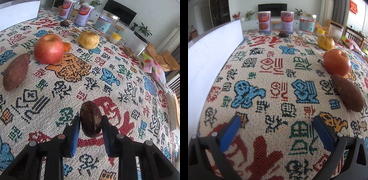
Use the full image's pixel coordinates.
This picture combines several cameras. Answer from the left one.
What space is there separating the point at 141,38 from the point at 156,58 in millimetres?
1871

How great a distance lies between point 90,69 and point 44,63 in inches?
4.29

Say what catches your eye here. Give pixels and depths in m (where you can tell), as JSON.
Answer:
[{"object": "white box", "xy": [3, 18]}, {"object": "small dark brown wrinkled fruit", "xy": [91, 120], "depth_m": 0.099}, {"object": "small orange fruit", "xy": [66, 46], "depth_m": 0.219}, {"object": "red apple", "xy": [49, 49], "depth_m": 0.154}, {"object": "yellow pear", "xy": [88, 40], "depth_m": 0.248}, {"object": "brown sweet potato", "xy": [16, 71], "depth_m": 0.120}]

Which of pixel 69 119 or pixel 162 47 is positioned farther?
pixel 162 47

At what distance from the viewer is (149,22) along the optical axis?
173.5cm

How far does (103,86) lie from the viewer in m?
0.209

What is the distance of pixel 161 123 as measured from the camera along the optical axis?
9.22 inches

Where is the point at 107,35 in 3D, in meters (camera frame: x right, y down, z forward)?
(0.087, -0.271, 0.416)

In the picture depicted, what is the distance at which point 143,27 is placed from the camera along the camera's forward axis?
188.3 centimetres

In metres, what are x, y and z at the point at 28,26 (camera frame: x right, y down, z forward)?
(-0.238, -0.251, 0.253)

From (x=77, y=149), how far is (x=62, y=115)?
58 mm

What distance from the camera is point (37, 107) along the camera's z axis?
5.29 inches

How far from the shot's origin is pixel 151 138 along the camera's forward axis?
7.37 inches

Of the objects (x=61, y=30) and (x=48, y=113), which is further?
(x=61, y=30)

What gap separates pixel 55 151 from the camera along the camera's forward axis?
2.12 inches

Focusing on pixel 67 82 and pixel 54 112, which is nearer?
pixel 54 112

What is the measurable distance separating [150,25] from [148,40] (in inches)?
18.10

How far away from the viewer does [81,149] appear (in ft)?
0.407
